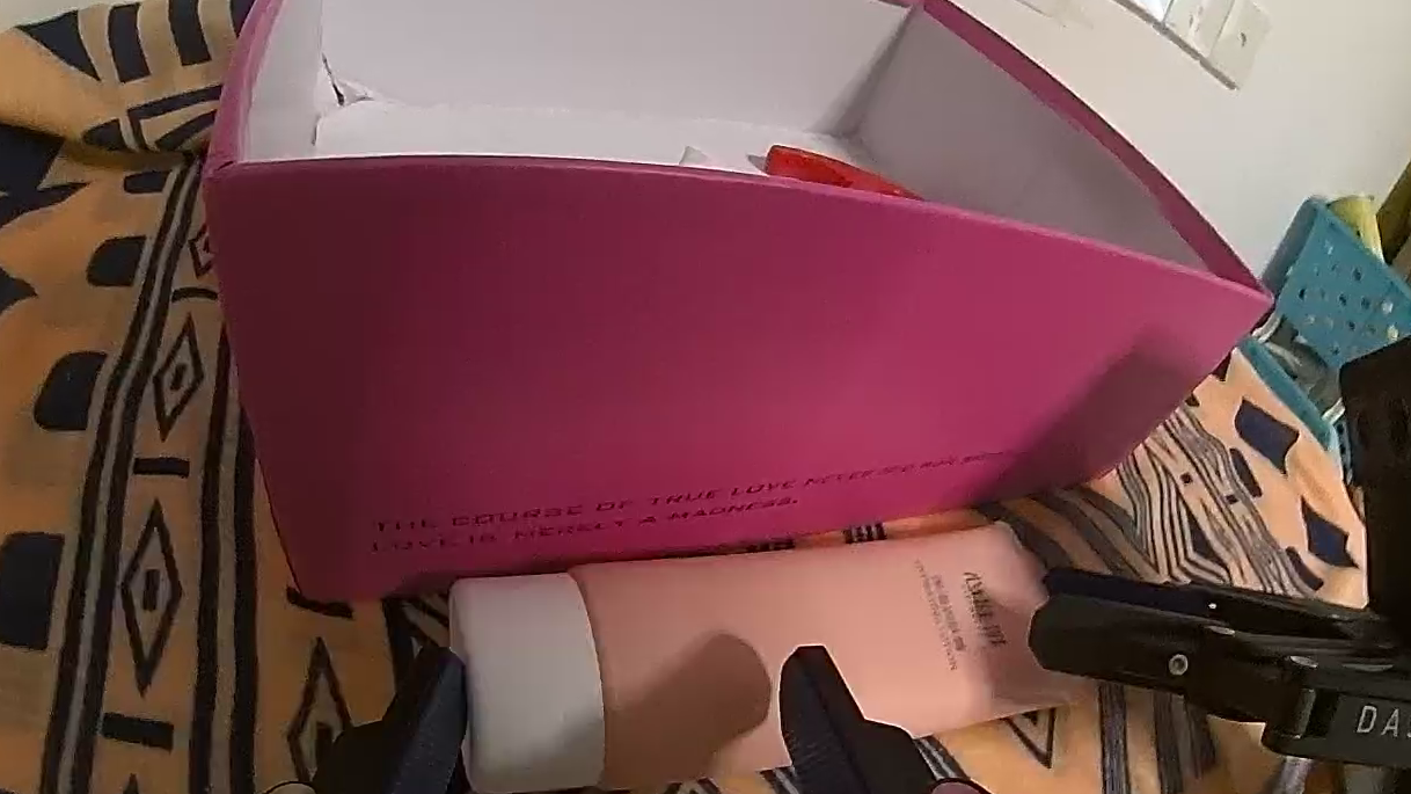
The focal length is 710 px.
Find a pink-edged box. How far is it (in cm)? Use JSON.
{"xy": [529, 314], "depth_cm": 9.4}
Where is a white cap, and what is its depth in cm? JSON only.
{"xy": [523, 628], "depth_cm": 12.5}
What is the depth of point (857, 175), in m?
0.30
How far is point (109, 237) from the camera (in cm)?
20.4
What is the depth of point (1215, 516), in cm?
24.9
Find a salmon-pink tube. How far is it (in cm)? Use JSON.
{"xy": [620, 676], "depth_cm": 12.5}
